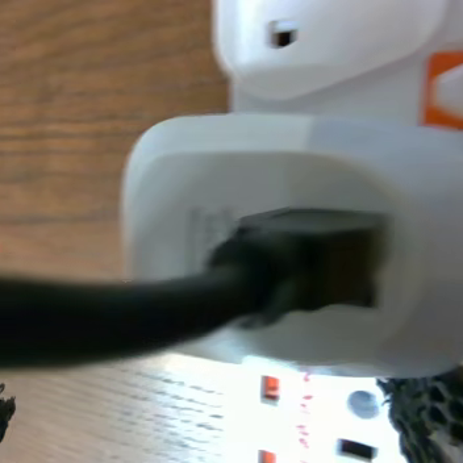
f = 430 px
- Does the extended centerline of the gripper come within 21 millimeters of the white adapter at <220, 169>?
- No.
